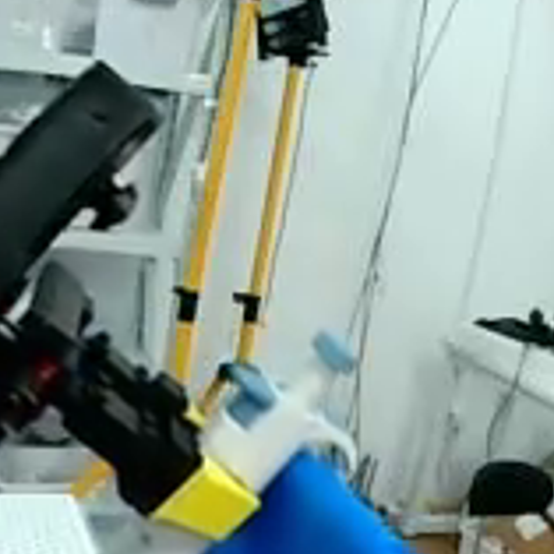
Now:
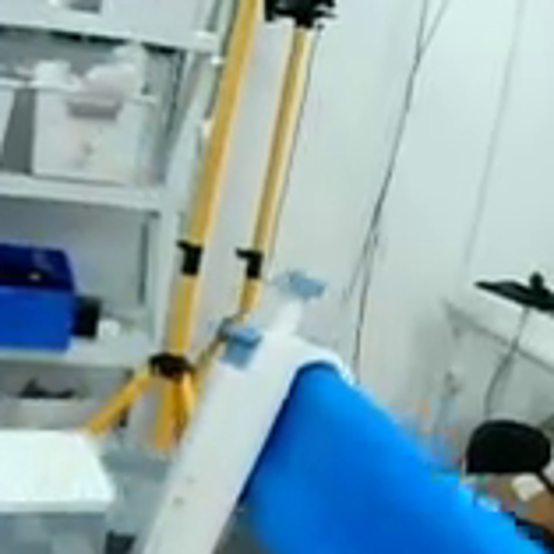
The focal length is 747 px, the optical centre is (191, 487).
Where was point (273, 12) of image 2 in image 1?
[266, 51]
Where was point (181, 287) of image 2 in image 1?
[179, 333]
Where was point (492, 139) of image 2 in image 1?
[488, 174]
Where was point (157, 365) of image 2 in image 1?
hidden
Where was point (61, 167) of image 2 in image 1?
hidden
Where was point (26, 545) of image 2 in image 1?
out of view
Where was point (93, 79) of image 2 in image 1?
hidden
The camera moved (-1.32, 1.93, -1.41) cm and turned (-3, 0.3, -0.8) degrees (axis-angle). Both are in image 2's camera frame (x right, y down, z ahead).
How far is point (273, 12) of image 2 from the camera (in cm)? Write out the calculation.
Match in image 1: (266, 51)
Lens distortion: too large to triangulate
Depth by eye ≈ 172.8 cm
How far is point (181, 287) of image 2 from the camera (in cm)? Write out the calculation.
Match in image 1: (179, 333)
Lens distortion: small
Corrected for the turn = (179, 333) rotated by (3, -0.3, 0.8) degrees = (177, 292)
Shift in y = 292 - 287 = 5 px, too small to triangulate
Depth by eye ≈ 176.1 cm
